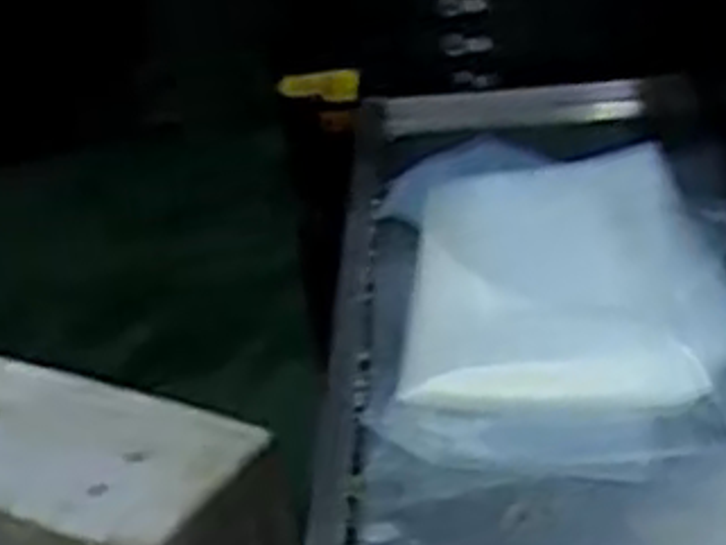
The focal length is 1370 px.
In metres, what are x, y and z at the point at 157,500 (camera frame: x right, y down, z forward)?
(-0.237, 0.267, 1.645)

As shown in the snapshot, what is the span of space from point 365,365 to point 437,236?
0.152 meters

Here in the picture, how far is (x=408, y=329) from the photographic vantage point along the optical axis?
0.964m

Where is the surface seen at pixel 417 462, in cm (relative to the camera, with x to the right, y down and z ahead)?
(3.5, 12.2, 87.9)

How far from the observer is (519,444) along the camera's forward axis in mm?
885

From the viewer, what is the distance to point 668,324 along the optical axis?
37.59 inches

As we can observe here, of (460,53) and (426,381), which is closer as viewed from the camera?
(426,381)

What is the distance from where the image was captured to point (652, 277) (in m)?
0.991

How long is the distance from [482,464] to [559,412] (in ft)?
0.229

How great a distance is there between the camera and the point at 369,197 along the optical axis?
118.1 centimetres

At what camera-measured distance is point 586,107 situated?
1374mm

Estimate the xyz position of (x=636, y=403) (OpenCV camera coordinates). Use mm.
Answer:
(182, 88, 899)

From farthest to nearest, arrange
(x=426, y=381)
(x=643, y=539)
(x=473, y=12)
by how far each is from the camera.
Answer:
(x=473, y=12), (x=426, y=381), (x=643, y=539)

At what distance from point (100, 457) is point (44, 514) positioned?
0.110 m

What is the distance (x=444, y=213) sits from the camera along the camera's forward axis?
3.648 ft

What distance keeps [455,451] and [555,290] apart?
0.550 ft

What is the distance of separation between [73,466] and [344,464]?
910 mm

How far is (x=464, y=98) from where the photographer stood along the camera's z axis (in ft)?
4.511

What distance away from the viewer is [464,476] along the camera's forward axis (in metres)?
0.864

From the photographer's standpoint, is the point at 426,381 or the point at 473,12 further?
the point at 473,12

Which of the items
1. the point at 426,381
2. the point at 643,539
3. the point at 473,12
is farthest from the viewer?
the point at 473,12

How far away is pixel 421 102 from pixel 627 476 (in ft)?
1.996

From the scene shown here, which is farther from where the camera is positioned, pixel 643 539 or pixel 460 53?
pixel 460 53
